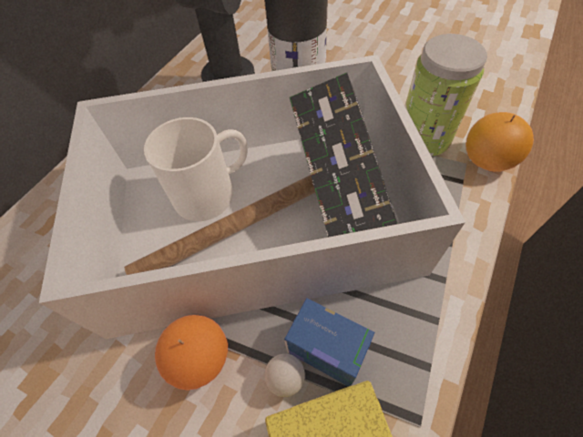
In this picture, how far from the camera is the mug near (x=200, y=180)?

0.423 metres

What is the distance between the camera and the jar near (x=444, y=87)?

0.429 metres

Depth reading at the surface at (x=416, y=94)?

0.463 metres

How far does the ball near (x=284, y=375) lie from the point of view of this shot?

0.346 metres

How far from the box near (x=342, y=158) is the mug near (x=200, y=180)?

0.163 metres

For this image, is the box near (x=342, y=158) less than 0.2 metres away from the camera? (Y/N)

N

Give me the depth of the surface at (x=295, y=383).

0.348 metres

